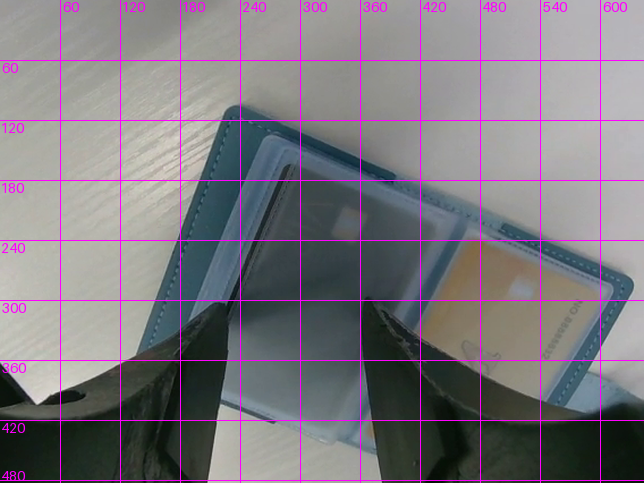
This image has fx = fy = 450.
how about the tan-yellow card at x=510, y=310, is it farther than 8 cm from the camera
Yep

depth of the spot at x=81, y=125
14 cm.

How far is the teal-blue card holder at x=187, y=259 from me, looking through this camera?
Close to 15 cm.

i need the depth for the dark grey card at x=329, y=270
Maybe 15 cm.

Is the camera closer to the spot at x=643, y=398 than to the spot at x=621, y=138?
Nope

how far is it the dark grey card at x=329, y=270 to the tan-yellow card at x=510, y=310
About 7 cm apart.

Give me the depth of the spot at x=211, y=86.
It's about 14 cm away.

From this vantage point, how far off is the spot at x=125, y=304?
The camera is 15 cm from the spot at x=125, y=304.

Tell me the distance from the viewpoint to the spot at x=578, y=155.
Roughly 15 cm from the viewpoint.

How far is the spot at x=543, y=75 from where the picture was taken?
It's roughly 15 cm from the lens.

